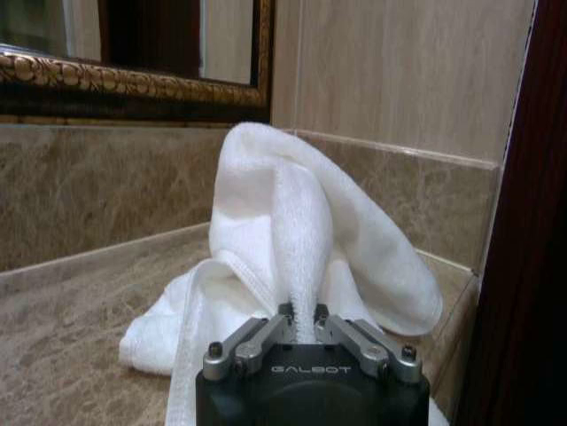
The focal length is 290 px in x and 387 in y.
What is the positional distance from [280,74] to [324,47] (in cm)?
9.0

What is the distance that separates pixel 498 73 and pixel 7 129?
562 millimetres

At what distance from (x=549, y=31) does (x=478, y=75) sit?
0.075m

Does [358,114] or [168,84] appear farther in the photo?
[358,114]

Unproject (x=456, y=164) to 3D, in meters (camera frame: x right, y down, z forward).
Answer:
(0.238, -0.055, 0.405)

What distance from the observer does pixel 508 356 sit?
37.8 centimetres

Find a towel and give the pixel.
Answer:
[292, 267]

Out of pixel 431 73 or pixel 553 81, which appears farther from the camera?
pixel 431 73

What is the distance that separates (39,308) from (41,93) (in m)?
0.161

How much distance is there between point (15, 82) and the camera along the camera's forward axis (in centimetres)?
27.5

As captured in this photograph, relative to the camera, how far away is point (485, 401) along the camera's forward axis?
0.402 meters

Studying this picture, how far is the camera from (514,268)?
0.367m

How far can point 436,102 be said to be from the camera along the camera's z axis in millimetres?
426

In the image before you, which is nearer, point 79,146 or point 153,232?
point 79,146

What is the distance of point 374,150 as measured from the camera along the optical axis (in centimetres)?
48.0

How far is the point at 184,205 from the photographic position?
42.0 cm

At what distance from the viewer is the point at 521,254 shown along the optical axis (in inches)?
14.22

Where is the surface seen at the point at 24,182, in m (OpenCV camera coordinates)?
(-0.264, -0.026, 0.286)
